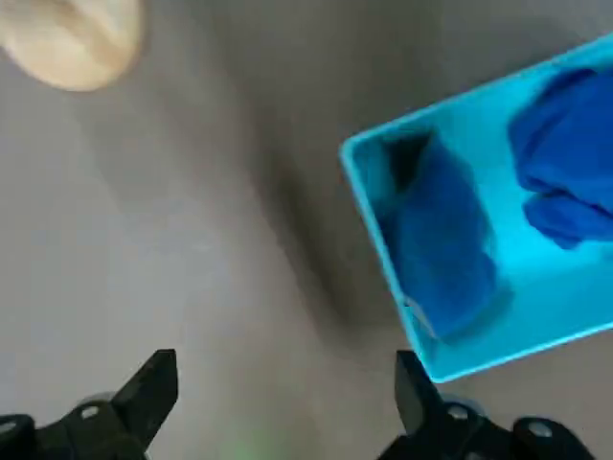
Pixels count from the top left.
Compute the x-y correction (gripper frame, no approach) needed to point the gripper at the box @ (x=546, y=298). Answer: 257 millimeters right / 46 millimeters down
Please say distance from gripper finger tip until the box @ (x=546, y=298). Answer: approximately 351 millimeters
